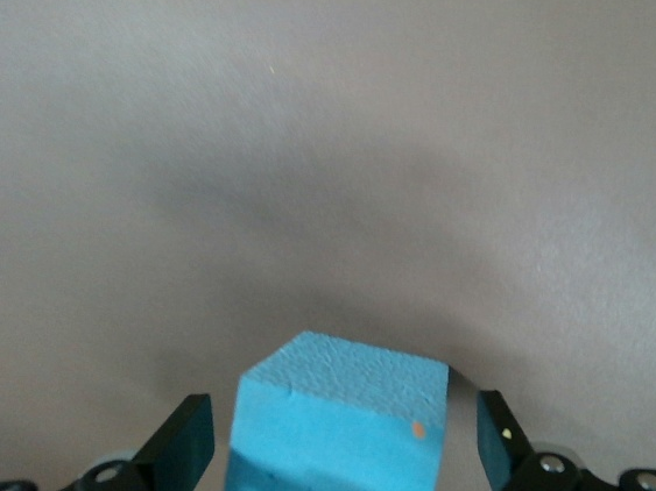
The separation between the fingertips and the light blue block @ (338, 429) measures 4.6 cm.
